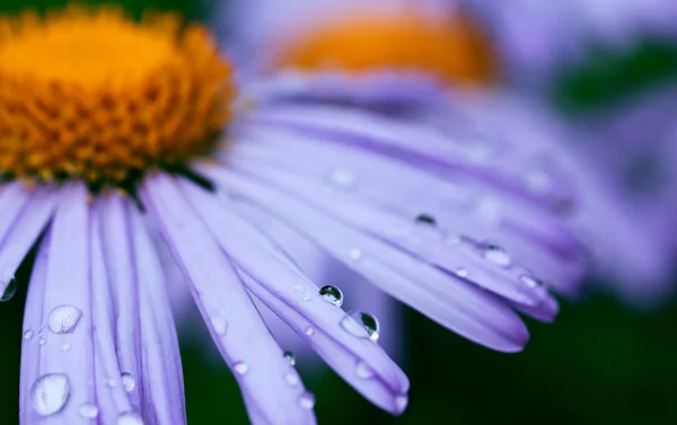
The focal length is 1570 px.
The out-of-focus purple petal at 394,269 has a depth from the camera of 6.9 cm.
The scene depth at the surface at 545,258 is 7.6 cm.
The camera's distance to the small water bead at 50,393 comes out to 6.0 cm.
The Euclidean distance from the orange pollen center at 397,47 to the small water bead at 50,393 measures 6.5 cm.
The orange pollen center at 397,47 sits 12.0 cm from the camera.
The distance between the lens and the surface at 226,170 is 8.1 cm.
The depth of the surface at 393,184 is 8.0 cm.
